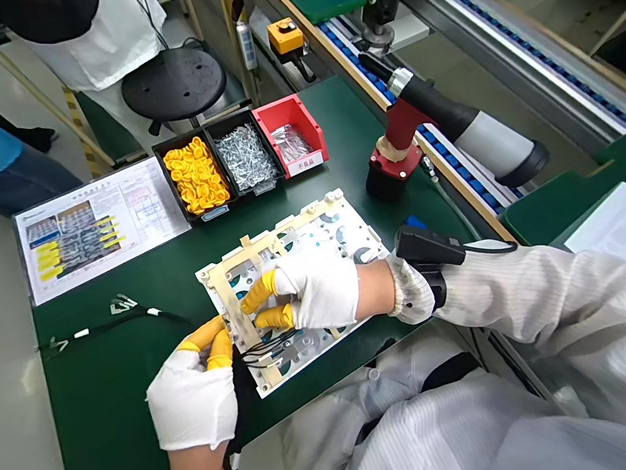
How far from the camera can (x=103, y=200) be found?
59.6 centimetres

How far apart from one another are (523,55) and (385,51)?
0.371m

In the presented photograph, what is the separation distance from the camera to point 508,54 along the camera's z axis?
748 mm

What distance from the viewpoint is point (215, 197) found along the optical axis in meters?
0.553

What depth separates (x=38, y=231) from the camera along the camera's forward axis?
564mm

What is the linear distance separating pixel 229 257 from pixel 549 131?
0.936 metres

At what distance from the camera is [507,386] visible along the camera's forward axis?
1.276ft

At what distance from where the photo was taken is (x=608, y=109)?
2.129 ft

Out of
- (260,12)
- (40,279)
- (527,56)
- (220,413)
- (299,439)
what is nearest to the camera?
(220,413)

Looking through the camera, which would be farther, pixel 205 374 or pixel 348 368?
pixel 348 368

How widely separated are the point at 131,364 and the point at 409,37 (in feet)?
4.070

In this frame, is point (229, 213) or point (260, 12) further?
point (260, 12)

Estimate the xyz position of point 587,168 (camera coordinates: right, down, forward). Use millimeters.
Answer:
(661, -159, 683)

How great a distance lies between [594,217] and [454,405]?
0.600 meters

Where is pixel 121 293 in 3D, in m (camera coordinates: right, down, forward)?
(-0.348, 0.106, 0.516)

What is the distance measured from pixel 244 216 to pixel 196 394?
373 millimetres

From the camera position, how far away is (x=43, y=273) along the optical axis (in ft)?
1.741

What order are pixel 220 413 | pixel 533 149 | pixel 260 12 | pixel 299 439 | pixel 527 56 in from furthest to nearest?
pixel 260 12
pixel 527 56
pixel 299 439
pixel 533 149
pixel 220 413

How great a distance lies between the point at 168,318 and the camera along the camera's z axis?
49.0 centimetres

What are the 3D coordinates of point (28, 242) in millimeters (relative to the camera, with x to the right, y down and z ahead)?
(-555, 14, 553)

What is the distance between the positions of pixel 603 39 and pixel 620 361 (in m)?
1.811

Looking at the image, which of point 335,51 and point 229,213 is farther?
point 335,51

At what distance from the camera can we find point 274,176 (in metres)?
0.584
